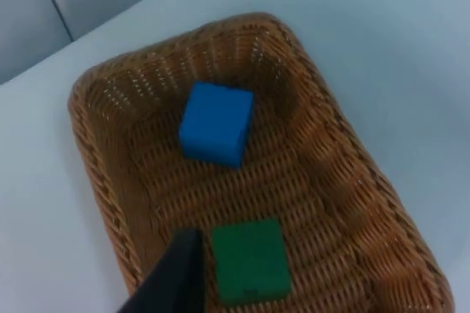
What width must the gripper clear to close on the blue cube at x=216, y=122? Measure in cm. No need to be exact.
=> 5 cm
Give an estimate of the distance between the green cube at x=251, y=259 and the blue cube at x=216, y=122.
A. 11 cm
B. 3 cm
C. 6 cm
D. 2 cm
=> A.
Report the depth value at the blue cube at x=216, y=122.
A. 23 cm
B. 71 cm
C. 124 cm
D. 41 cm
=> D.
